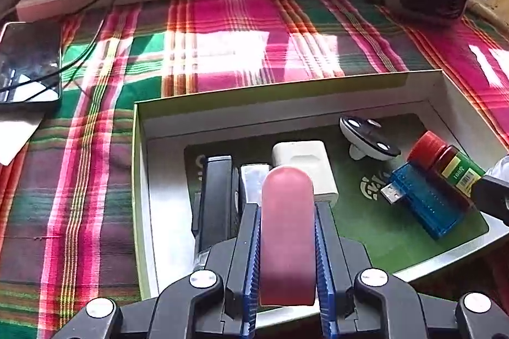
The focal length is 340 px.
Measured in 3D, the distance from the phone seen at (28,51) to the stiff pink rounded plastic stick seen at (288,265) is 0.321 m.
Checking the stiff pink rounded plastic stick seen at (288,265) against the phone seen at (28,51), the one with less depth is the stiff pink rounded plastic stick.
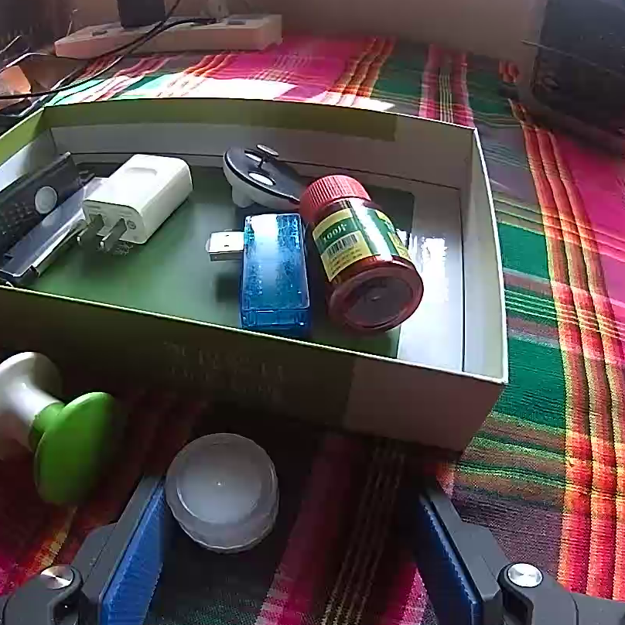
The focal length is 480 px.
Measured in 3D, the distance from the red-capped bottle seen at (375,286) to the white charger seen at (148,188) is 0.107 m.
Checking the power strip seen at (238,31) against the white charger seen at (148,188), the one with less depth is the white charger.
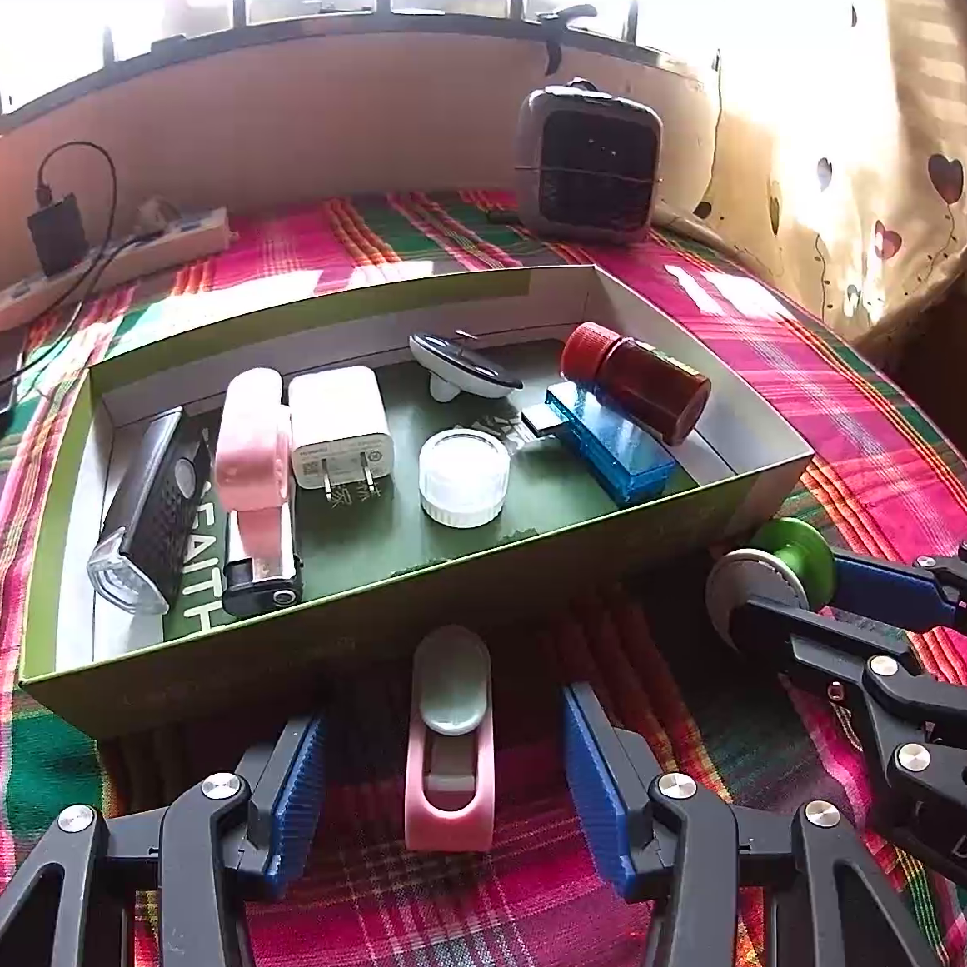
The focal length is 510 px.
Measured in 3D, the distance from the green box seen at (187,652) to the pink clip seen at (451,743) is 0.059 m.
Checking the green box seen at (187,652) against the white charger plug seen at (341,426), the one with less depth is the green box.
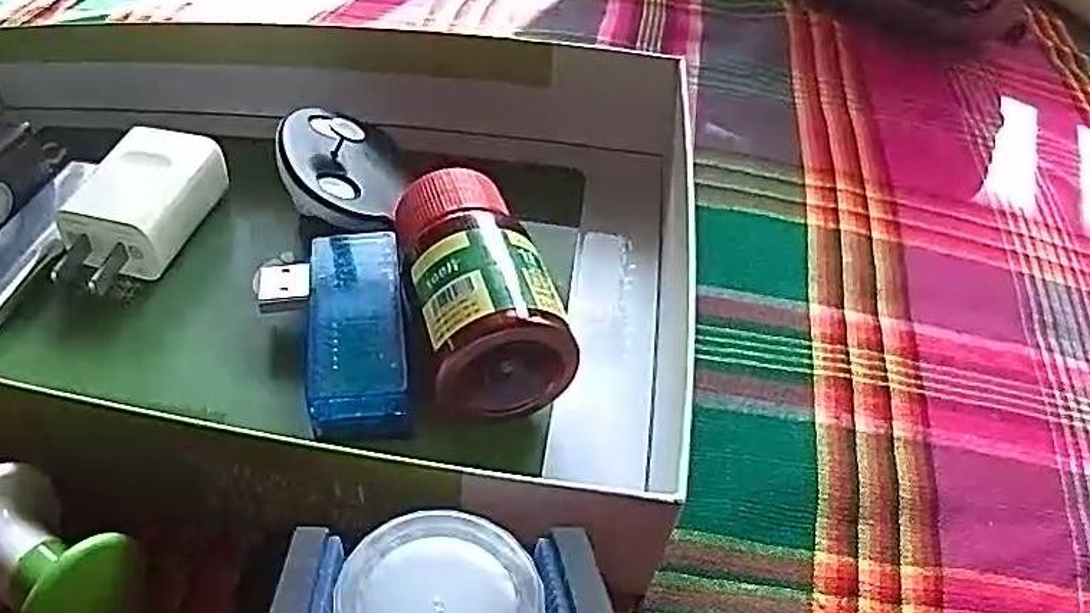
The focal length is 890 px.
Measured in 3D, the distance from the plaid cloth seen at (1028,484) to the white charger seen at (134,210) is 0.237 m.
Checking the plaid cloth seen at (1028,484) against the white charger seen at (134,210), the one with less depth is the plaid cloth.
